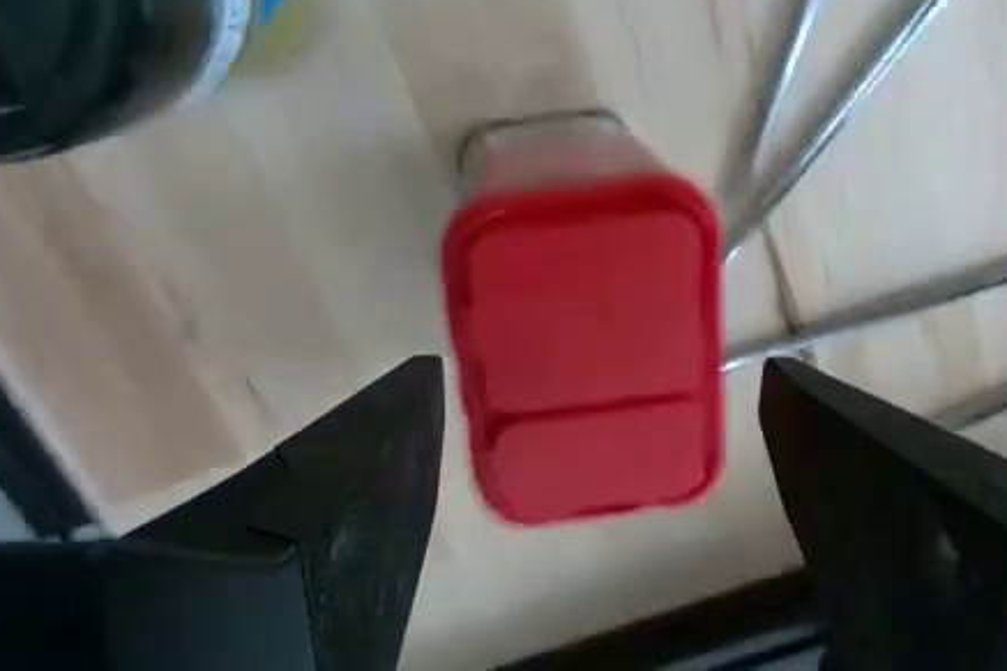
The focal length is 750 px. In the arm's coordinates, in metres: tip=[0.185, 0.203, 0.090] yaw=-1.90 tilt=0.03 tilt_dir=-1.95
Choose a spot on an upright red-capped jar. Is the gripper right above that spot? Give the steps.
Upright red-capped jar: at (581, 349)
Spot straight below the gripper: (595, 331)
Gap right in the picture ≈ -0.002 m
Gap up in the picture ≈ -0.004 m
Picture right, in the arm's axes = (cos(yaw), sin(yaw)) = (cos(-1.90), sin(-1.90)) = (-0.323, -0.946)
Picture up, in the arm's axes = (-sin(yaw), cos(yaw)) = (0.946, -0.323)
Move = gap right × picture right + gap up × picture up = -0.002 × (-0.323, -0.946) + (-0.004) × (0.946, -0.323) = (-0.003, 0.003) m
New position = tip + move = (0.185, 0.203) + (-0.003, 0.003) = (0.182, 0.206) m
Distance to move = √((-0.003)² + 0.003²) = 0.004 m
Lined up (within 0.02 m)? 0.004 < 0.02, so yes
